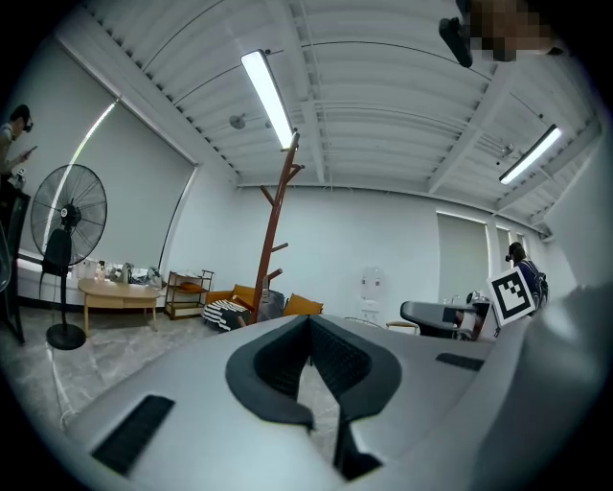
Ranking the spot at (366, 225) and the spot at (305, 196) by depth, the farther comes out as the spot at (305, 196).
The spot at (342, 294) lies at roughly 2.08 meters from the camera.
In the real scene, the spot at (425, 244) and the spot at (187, 241) are separated by 3.92 meters, point to point.
From the lens, the spot at (187, 241) is about 1.99 meters away.
From the lens, the spot at (407, 229) is about 2.11 meters away.
Looking through the camera, the spot at (323, 215) is about 2.46 meters away.
The distance between the camera and the spot at (425, 244) comes out to 1.99 meters.
